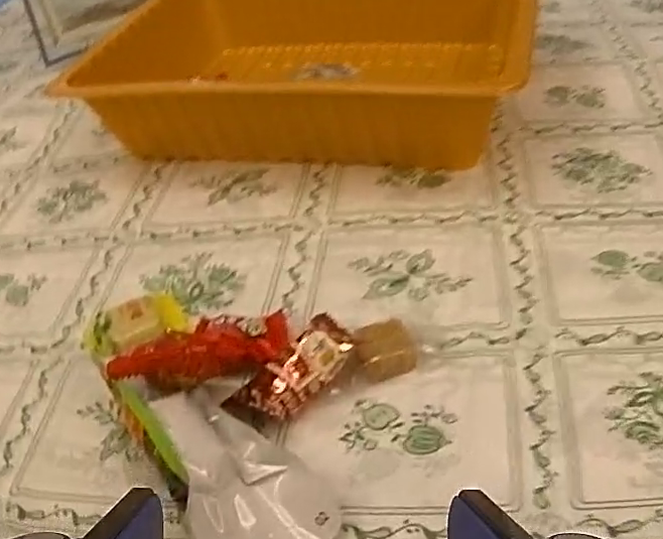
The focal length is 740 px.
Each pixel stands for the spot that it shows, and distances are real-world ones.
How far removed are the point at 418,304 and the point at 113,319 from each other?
13.1 centimetres

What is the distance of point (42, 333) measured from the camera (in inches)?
13.15

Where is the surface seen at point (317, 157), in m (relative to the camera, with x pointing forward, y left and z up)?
(0.418, 0.007, 0.062)

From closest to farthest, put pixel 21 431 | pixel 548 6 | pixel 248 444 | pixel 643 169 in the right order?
pixel 248 444, pixel 21 431, pixel 643 169, pixel 548 6

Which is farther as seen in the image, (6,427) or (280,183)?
(280,183)

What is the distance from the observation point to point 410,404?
0.270 metres

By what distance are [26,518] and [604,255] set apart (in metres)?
0.264

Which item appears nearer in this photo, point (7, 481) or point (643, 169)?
point (7, 481)

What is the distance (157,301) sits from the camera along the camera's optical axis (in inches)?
12.92

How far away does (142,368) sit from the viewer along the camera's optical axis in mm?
256

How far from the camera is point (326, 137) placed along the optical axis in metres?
0.401

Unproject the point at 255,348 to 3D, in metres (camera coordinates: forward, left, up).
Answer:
(0.278, 0.028, -0.029)

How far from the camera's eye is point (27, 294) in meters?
0.362

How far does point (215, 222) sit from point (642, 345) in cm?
22.1

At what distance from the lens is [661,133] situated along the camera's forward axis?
40.2 cm

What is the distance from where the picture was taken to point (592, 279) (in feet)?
1.018

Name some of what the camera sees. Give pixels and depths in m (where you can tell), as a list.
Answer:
- clear packet [252,504]
- orange tray [307,122]: 0.393 m

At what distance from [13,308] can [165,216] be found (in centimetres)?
9.8
